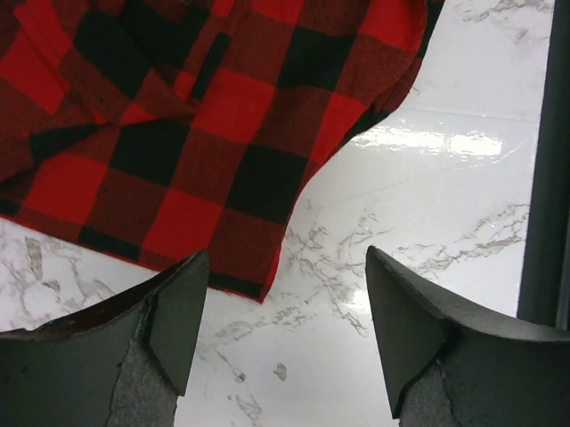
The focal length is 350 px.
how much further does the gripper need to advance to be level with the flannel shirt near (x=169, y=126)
93 mm
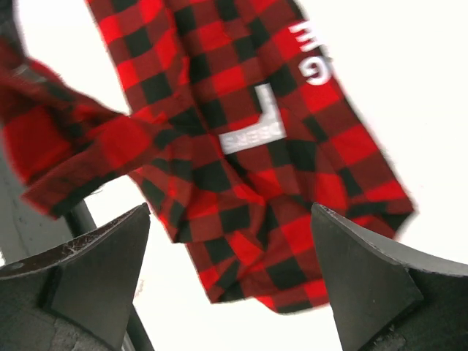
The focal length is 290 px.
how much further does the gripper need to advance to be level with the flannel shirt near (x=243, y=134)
188 mm
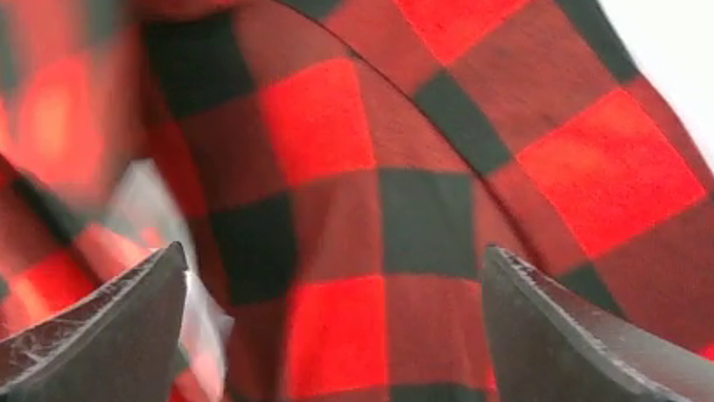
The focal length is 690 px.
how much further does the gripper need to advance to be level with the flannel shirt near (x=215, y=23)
123 mm
